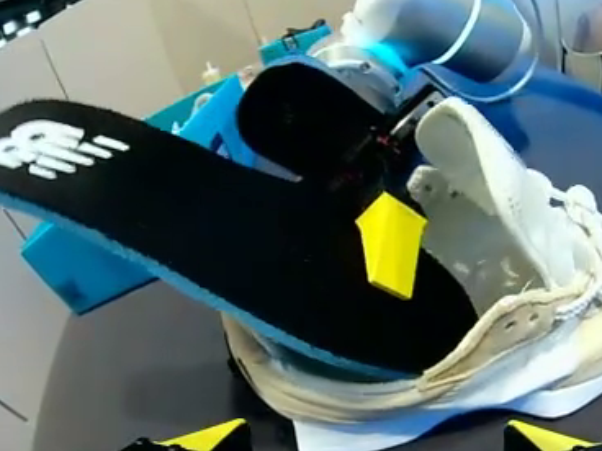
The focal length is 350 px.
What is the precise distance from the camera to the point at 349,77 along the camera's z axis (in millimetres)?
258

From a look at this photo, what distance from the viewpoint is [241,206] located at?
0.12m

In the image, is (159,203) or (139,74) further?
(139,74)

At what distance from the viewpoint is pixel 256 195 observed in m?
0.12

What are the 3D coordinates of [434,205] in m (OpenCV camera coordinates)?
(0.063, -0.011, 0.158)

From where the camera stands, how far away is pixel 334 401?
134 millimetres

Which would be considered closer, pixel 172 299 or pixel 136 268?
pixel 172 299

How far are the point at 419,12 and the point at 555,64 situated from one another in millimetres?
2016

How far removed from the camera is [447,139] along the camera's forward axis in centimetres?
13.0

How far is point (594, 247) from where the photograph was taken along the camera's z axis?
0.392 ft

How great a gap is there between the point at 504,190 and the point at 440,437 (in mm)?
143

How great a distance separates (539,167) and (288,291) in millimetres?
344

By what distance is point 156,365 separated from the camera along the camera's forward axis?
296 millimetres

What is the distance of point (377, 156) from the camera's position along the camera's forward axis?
186mm

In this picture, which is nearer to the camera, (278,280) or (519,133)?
(278,280)

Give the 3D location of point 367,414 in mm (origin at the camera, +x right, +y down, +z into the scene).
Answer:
(26, 81, 132)
